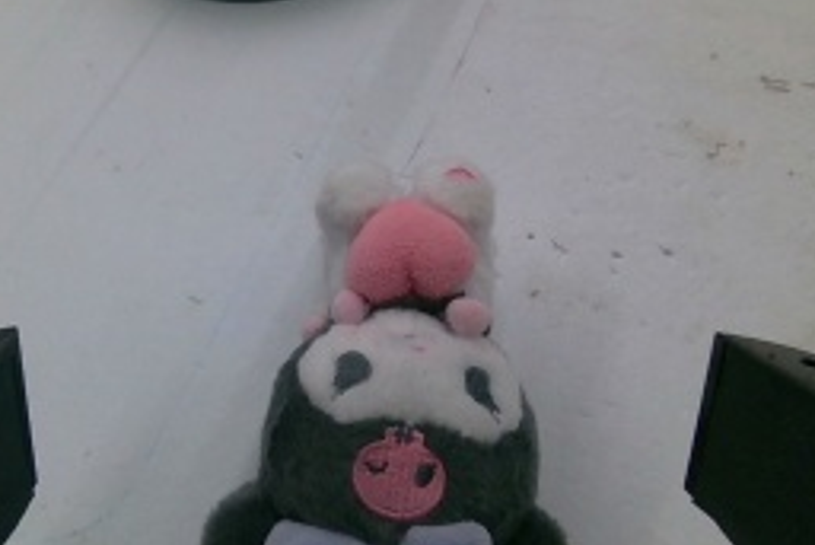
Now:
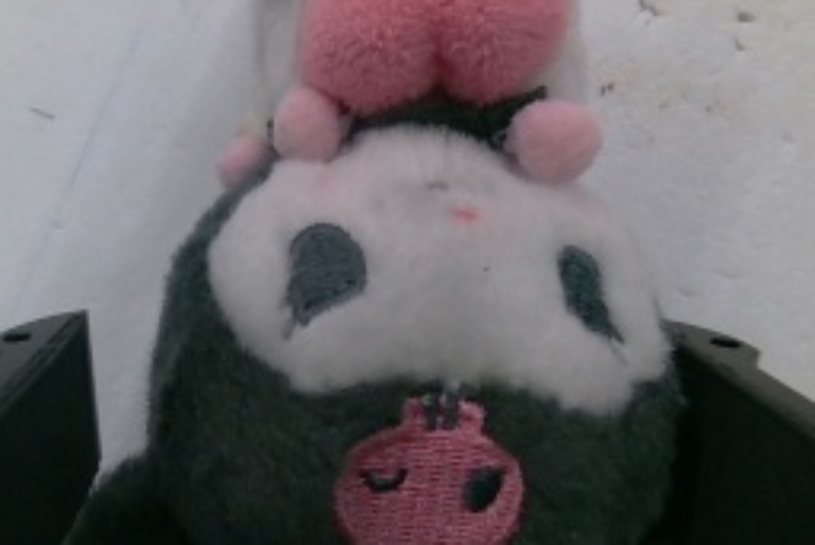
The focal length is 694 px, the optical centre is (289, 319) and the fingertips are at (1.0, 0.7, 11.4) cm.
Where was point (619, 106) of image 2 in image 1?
[542, 304]
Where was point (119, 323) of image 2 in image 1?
[234, 424]
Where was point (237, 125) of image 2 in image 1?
[312, 309]
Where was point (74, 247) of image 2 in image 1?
[210, 379]
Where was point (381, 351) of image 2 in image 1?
[375, 404]
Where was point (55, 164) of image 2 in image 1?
[201, 329]
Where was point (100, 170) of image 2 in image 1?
[228, 333]
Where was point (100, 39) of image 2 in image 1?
[232, 259]
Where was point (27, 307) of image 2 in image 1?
[178, 414]
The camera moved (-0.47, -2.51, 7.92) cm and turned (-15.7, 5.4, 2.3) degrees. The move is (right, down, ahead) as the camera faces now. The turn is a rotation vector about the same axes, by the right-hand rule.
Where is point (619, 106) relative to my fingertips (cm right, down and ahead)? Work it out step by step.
Match in image 1: (542, 304)
Lens distortion: small
With the camera's turn undone = (542, 304) rotated by (15.7, -5.4, -2.3) degrees = (475, 102)
Parallax in x = 475 - 619 = -144 px
Pixels from centre = 475 - 289 = 186 px
Depth = (focal length × move right - pixels from centre × move ahead) / parallax = (694 × (-0.47) - 186 × 7.92) / (-144) = (-326.18 - 1473.12) / (-144) = -1799.3 / (-144) = 12.5 cm
Right of the camera = (x - centre x) × depth / focal length = (619 - 289) × 12.5 / 694 = 5.9 cm
Down from the camera = (y - centre y) × depth / focal length = (106 - 319) × 12.5 / 694 = -3.8 cm
Offset = (right, down, depth) - fingertips = (5.9, -3.8, 12.5) - (1.0, 0.7, 11.4) = (4.9, -4.5, 1.1) cm
Between the fingers? no
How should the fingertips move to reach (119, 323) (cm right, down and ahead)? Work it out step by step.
Match in image 1: (234, 424)
Lens distortion: small
With the camera's turn undone = (234, 424) rotated by (15.7, -5.4, -2.3) degrees = (168, 236)
Parallax in y = 236 - 323 = -87 px
Pixels from centre = 236 - 319 = -83 px
Depth = (focal length × move down - pixels from centre × move ahead) / parallax = (694 × (-2.51) - (-83) × 7.92) / (-87) = (-1741.94 - (-657.36)) / (-87) = -1084.58 / (-87) = 12.5 cm
Right of the camera = (x - centre x) × depth / focal length = (119 - 289) × 12.5 / 694 = -3.1 cm
Down from the camera = (y - centre y) × depth / focal length = (323 - 319) × 12.5 / 694 = 0.1 cm
Offset = (right, down, depth) - fingertips = (-3.1, 0.1, 12.5) - (1.0, 0.7, 11.4) = (-4.1, -0.6, 1.1) cm
Between the fingers? maybe
